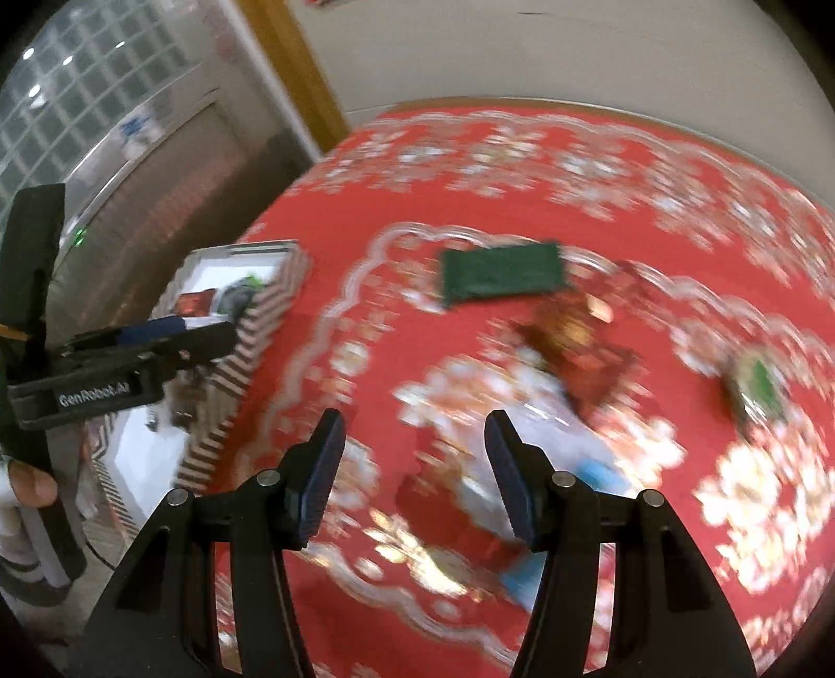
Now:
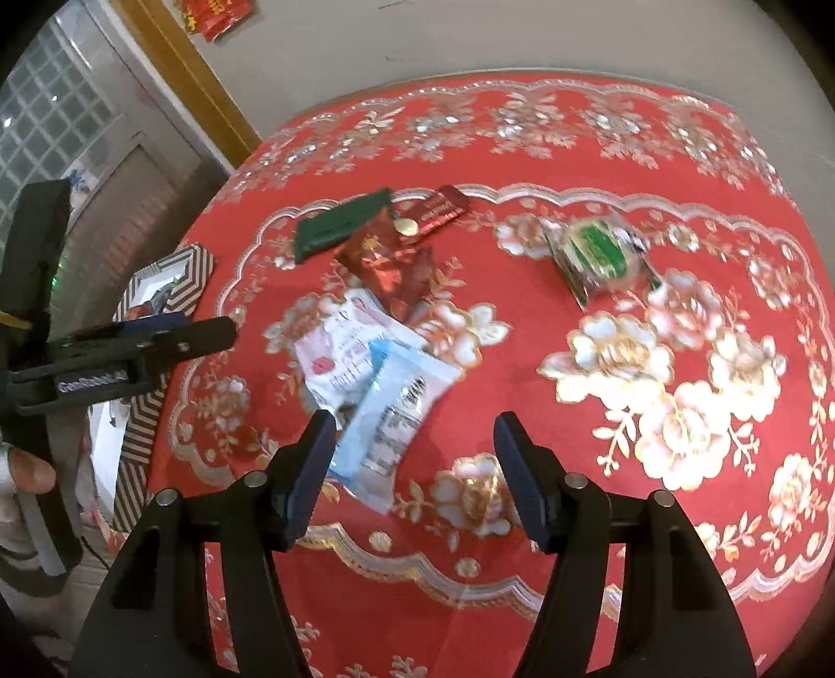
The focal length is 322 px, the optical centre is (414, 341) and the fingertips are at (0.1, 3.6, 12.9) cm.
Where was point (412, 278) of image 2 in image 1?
[613, 382]
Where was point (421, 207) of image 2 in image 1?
[603, 283]
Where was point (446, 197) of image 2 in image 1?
[630, 279]
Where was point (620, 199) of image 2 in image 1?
[764, 318]
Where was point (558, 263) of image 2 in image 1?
[729, 391]
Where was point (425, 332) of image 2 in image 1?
[612, 442]
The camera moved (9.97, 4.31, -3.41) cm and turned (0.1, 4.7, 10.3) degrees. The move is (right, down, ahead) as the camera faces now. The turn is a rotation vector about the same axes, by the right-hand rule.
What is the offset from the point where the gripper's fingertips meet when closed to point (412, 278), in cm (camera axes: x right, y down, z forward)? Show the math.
In image 1: (613, 382)
Lens distortion: too large to triangulate
Estimated depth: about 19.2 cm
Right of the camera = (x - centre x) * depth / focal length = (412 - 414) * 19.2 / 322 = -0.1 cm
Down from the camera = (y - centre y) * depth / focal length = (278 - 341) * 19.2 / 322 = -3.8 cm
Offset = (right, down, depth) - fingertips = (-0.1, -3.8, 19.2) - (0.1, 3.6, 12.9) = (-0.2, -7.4, 6.3) cm
Between the fingers? no
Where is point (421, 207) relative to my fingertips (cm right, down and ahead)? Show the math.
In image 1: (603, 283)
Lens distortion: too large to triangulate
Estimated depth: about 22.9 cm
Right of the camera: about 0.6 cm
Down from the camera: about -10.2 cm
Offset = (right, down, depth) - fingertips = (0.6, -10.2, 22.9) - (0.1, 3.6, 12.9) = (0.5, -13.8, 10.0) cm
Between the fingers? no
